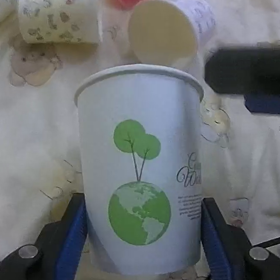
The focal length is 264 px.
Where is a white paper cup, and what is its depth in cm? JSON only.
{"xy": [142, 161], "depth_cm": 9.8}
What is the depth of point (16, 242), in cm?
15.0
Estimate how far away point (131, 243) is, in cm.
9.5
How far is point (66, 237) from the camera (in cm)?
8.4
